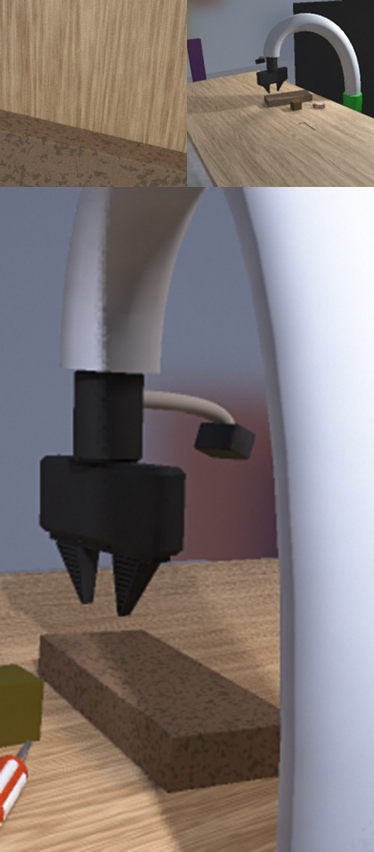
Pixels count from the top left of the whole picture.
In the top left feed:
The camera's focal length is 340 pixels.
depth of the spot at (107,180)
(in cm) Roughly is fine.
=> 16 cm.
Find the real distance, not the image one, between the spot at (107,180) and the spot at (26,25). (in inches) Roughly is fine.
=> 3 in.
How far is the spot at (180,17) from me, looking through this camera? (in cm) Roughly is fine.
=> 18 cm.
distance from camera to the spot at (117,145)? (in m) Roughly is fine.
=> 0.18 m.
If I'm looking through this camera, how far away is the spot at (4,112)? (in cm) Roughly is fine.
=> 17 cm.
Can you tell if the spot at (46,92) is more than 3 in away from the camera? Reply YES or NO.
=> YES.
